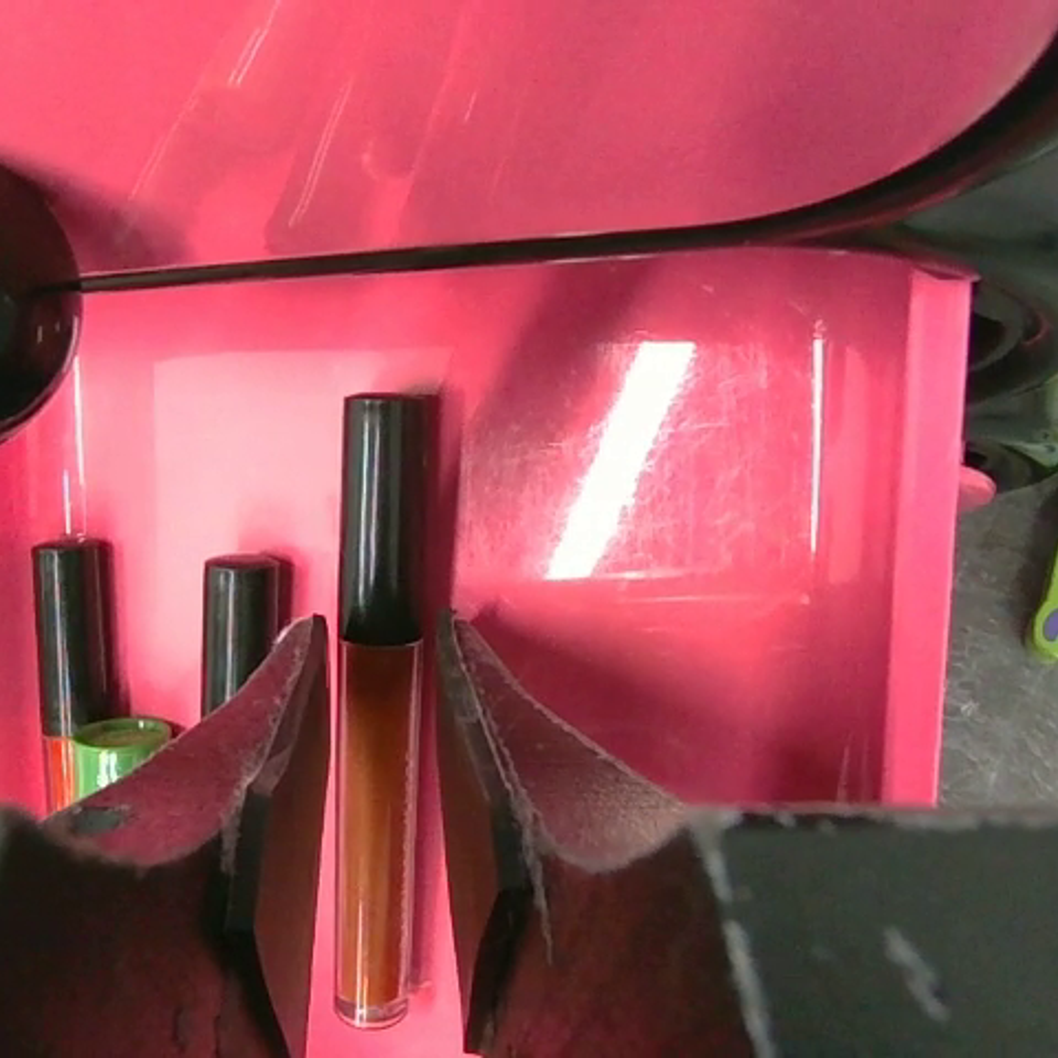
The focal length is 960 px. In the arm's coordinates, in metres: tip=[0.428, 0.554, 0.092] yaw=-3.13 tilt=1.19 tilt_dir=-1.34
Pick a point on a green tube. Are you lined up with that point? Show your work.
Green tube: pixel (113, 743)
Going straight down, the gripper lands at: (382, 639)
Error right in the image ≈ -0.060 m
Error up in the image ≈ -0.015 m
Image right, in the arm's axes = (cos(yaw), sin(yaw)) = (cos(-3.13), sin(-3.13)) = (-1.000, -0.012)
Image up, in the arm's axes = (-sin(yaw), cos(yaw)) = (0.012, -1.000)
Move = error right · image right + error up · image up = -0.060 · (-1.000, -0.012) + (-0.015) · (0.012, -1.000) = (0.060, 0.016) m
Goal = tip + move = (0.428, 0.554) + (0.060, 0.016) = (0.488, 0.570) m
Length of the move = √(0.060² + 0.016²) = 0.062 m
Lined up (within 0.02 m)? 0.062 ≥ 0.02, so no
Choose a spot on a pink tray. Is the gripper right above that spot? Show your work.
Pink tray: pixel (691, 538)
Going straight down, the gripper lands at: (382, 639)
Error right in the image ≈ 0.048 m
Error up in the image ≈ 0.010 m
Image right, in the arm's axes = (cos(yaw), sin(yaw)) = (cos(-3.13), sin(-3.13)) = (-1.000, -0.012)
Image up, in the arm's axes = (-sin(yaw), cos(yaw)) = (0.012, -1.000)
Move = error right · image right + error up · image up = 0.048 · (-1.000, -0.012) + 0.010 · (0.012, -1.000) = (-0.048, -0.011) m
Goal = tip + move = (0.428, 0.554) + (-0.048, -0.011) = (0.380, 0.543) m
Length of the move = √((-0.048)² + (-0.011)²) = 0.049 m
Lined up (within 0.02 m)? 0.049 ≥ 0.02, so no
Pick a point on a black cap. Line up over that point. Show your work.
Black cap: pixel (69, 560)
Going straight down, the gripper lands at: (382, 639)
Error right in the image ≈ -0.070 m
Error up in the image ≈ 0.020 m
Image right, in the arm's axes = (cos(yaw), sin(yaw)) = (cos(-3.13), sin(-3.13)) = (-1.000, -0.012)
Image up, in the arm's axes = (-sin(yaw), cos(yaw)) = (0.012, -1.000)
Move = error right · image right + error up · image up = -0.070 · (-1.000, -0.012) + 0.020 · (0.012, -1.000) = (0.070, -0.019) m
Goal = tip + move = (0.428, 0.554) + (0.070, -0.019) = (0.498, 0.535) m
Length of the move = √(0.070² + (-0.019)²) = 0.073 m
Lined up before the move (within 0.02 m)? 0.073 ≥ 0.02, so no
